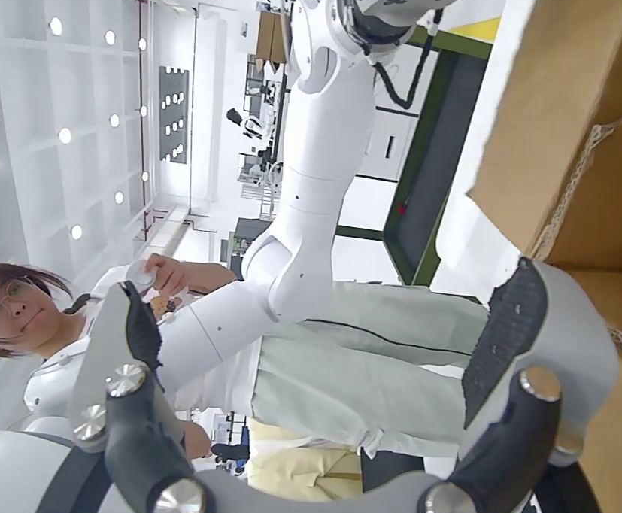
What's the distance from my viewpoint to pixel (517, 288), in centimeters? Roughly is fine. 9 centimeters
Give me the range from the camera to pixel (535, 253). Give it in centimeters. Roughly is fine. 22 centimeters
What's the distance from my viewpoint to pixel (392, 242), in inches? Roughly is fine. 49 inches
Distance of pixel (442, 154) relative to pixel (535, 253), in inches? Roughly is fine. 33 inches
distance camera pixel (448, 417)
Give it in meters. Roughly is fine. 0.74 meters
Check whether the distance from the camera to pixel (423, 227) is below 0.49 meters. no
